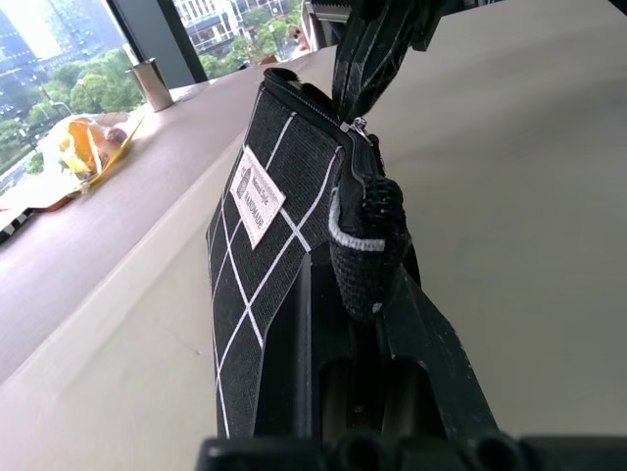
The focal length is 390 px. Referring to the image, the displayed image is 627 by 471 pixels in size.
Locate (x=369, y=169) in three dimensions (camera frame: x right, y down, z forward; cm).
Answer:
(1.5, -1.7, 9.4)

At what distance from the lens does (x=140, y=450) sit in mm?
141

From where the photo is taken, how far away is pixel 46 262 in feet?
0.960

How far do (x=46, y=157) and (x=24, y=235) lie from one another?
13.1cm

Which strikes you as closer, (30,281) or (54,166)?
(30,281)

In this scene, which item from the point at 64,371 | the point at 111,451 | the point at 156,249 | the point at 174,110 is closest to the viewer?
the point at 111,451

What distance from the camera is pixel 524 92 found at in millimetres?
276

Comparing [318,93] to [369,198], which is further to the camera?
[318,93]

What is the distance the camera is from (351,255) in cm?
6.1

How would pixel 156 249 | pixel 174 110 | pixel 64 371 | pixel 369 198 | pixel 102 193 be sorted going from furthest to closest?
pixel 174 110 → pixel 102 193 → pixel 156 249 → pixel 64 371 → pixel 369 198

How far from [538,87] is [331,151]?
0.780 feet

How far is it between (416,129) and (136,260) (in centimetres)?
21.7

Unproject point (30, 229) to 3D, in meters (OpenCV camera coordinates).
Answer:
(-0.273, -0.009, 0.371)

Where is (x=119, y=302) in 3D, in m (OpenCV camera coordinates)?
(-0.110, 0.037, 0.220)

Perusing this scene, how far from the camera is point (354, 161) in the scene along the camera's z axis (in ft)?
0.337

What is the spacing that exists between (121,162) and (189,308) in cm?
31.3

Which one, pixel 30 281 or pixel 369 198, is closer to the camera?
pixel 369 198

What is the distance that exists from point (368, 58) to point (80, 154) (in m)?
0.409

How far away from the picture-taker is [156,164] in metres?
0.401

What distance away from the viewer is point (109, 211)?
1.114 ft

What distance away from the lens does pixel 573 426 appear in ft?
0.352

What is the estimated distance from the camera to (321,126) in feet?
0.430

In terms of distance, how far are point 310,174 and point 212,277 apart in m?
0.093
